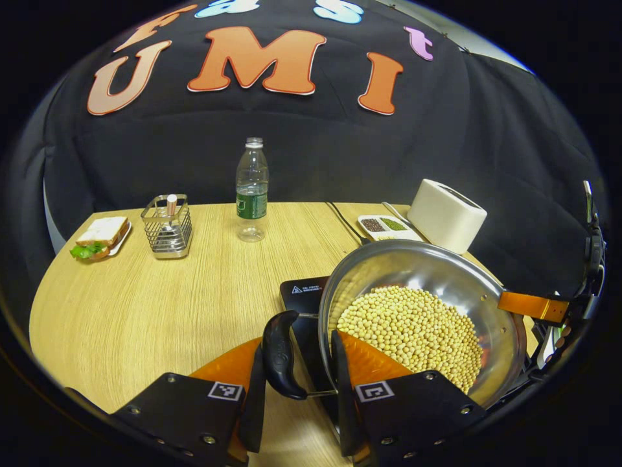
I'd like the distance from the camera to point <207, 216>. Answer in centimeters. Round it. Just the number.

48

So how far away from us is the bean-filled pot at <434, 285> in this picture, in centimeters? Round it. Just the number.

26

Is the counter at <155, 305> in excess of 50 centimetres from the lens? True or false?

false

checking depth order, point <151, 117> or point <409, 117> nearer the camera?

point <151, 117>

